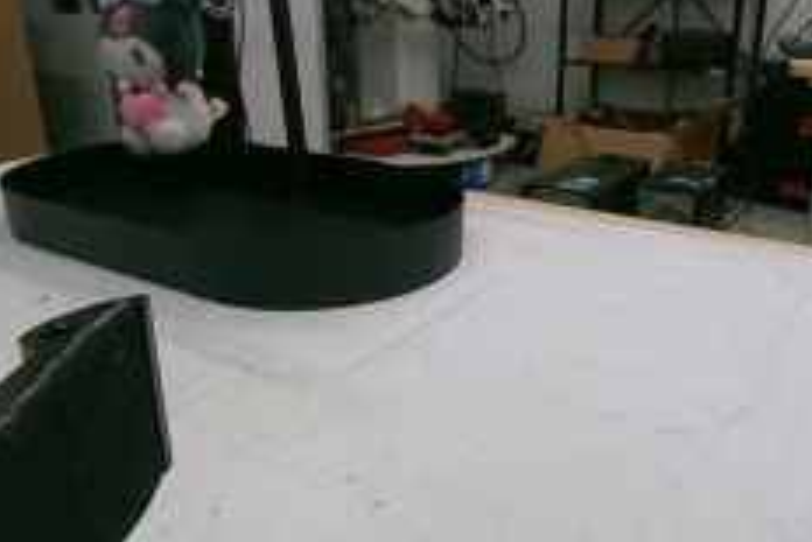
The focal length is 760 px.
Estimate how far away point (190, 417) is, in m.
0.252
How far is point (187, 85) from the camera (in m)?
0.491
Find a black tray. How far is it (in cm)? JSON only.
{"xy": [246, 253], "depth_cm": 32.5}
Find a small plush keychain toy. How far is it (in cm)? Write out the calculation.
Pixel: (152, 47)
Edge pixels: (98, 27), (195, 17)
Span in the image = sqrt((195 - 98)^2 + (27 - 17)^2) = 98 px
Physical span ≈ 6.2 cm
Depth = focal length * physical span / span in the image = 760 * 6.2 / 98 = 48.1 cm
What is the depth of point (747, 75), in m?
2.828
